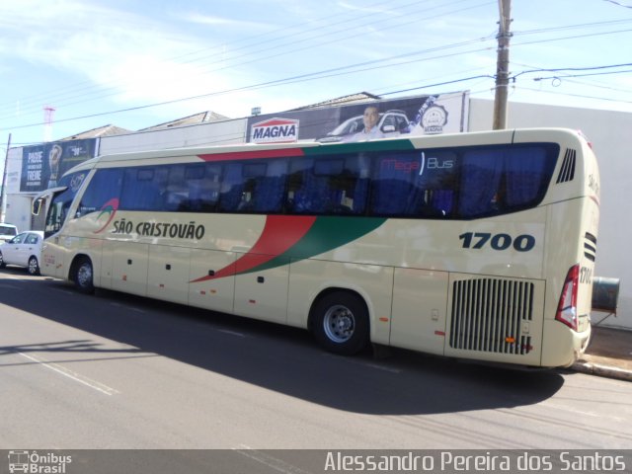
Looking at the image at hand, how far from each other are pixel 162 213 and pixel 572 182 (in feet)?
27.6

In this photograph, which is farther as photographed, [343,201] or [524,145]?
[343,201]

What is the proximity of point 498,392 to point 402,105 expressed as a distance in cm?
1120

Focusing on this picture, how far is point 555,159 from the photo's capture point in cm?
689

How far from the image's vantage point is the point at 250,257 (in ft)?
32.6

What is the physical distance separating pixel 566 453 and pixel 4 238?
2336 centimetres

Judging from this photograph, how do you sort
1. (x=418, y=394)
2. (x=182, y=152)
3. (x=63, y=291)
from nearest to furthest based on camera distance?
(x=418, y=394)
(x=182, y=152)
(x=63, y=291)

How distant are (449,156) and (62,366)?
6144mm

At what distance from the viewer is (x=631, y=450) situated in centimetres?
520

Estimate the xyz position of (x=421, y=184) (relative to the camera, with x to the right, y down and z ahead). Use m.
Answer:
(1.61, -0.81, 7.96)

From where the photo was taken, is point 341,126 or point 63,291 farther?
point 341,126

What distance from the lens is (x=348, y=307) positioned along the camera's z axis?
28.1 ft

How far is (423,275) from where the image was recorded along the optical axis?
7789mm

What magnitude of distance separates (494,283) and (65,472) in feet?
18.1

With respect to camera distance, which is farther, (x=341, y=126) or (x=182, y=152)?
(x=341, y=126)

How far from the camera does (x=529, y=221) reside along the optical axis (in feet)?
22.8

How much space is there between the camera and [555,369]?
28.4 feet

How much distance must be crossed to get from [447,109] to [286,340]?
9.11 m

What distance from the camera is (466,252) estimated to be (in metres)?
7.41

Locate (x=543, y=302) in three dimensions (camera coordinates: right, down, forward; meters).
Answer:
(2.97, 0.86, 6.80)

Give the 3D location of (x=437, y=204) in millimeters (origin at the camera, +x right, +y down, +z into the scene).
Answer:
(1817, -478, 7758)

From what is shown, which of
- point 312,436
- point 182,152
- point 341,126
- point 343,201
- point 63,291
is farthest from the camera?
point 341,126

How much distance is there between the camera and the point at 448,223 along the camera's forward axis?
7.61 metres
